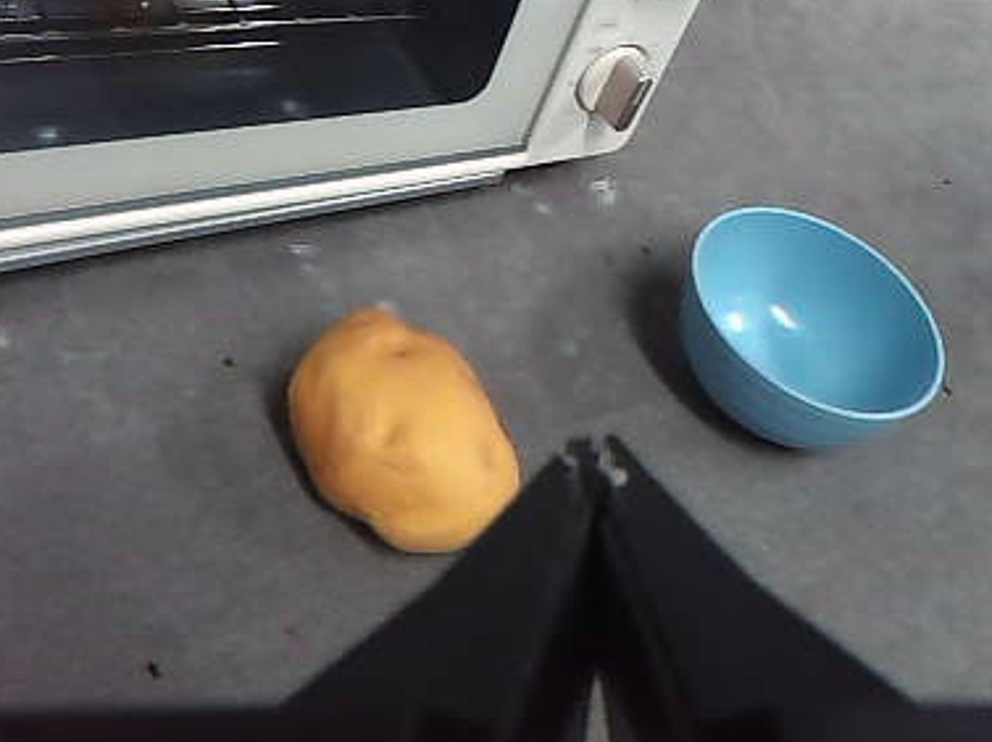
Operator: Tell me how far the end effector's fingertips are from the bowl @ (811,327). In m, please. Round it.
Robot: 0.45
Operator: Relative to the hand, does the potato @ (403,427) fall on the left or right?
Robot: left
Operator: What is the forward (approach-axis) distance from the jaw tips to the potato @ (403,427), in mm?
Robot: 244
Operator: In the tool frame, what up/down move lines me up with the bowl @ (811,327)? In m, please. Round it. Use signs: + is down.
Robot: 0.17
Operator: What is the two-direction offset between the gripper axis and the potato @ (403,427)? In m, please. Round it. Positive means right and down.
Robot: [-0.06, 0.13]
